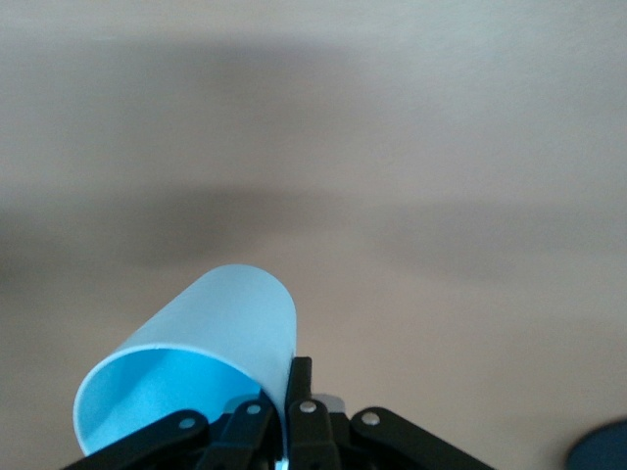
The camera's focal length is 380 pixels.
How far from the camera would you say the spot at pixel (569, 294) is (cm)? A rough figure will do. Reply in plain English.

In camera coordinates, the spot at pixel (569, 294) has a depth of 35 cm.

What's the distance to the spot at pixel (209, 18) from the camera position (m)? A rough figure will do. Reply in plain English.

Measured from the camera, the spot at pixel (209, 18) is 0.26 m away.

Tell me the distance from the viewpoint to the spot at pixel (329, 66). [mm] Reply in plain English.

The spot at pixel (329, 66) appears at a camera distance of 275 mm.

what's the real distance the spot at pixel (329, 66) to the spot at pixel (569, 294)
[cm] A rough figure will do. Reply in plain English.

The distance from the spot at pixel (329, 66) to the spot at pixel (569, 294) is 30 cm.

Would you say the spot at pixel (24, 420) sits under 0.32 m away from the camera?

nope

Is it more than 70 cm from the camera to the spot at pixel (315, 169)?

nope

